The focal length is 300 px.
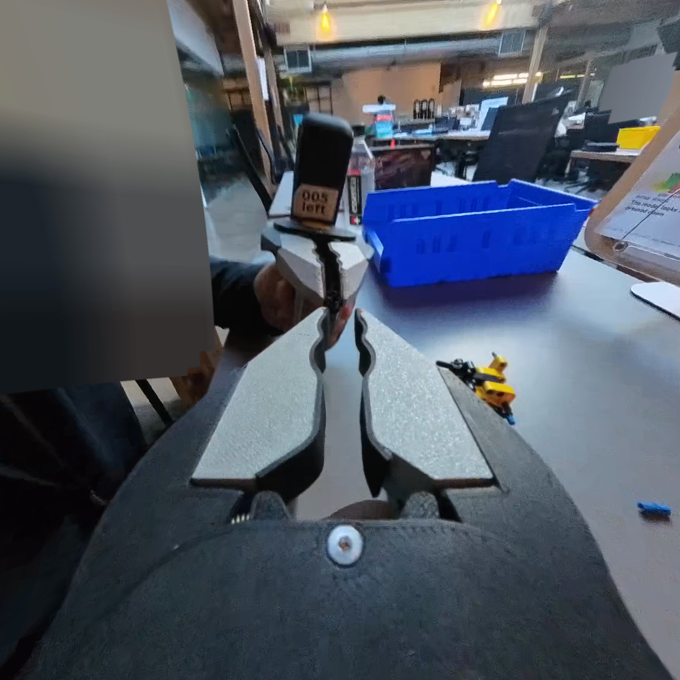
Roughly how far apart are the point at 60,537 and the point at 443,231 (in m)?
0.505

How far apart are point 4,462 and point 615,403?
479 mm

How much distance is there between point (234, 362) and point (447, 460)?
30.7 centimetres

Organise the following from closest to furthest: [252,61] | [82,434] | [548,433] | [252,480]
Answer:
1. [252,480]
2. [548,433]
3. [82,434]
4. [252,61]

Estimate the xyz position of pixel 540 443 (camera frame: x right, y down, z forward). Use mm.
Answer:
(153, 79, 226)

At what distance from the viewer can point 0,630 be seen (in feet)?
0.672

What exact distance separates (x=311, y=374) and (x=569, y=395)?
273 mm

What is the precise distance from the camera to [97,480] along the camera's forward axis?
284 millimetres

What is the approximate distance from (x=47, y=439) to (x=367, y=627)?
1.056 ft

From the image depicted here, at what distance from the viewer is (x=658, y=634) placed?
13.9 centimetres

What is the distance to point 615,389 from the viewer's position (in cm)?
26.2

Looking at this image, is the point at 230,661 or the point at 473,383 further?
the point at 473,383

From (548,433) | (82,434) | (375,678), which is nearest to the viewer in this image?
(375,678)

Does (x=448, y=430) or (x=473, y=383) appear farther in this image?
(x=473, y=383)

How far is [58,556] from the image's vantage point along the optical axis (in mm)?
242

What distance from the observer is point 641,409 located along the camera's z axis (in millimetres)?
243

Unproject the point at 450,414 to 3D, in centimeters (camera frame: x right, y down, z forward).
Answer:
(2.9, 2.0, 7.9)

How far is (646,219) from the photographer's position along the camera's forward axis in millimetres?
326

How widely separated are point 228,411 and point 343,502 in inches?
6.16

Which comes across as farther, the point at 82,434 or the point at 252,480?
the point at 82,434

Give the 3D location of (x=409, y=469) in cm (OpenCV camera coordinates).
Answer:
(1.5, 2.9, 6.6)

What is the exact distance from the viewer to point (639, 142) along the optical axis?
173.3cm

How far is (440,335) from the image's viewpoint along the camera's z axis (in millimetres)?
350
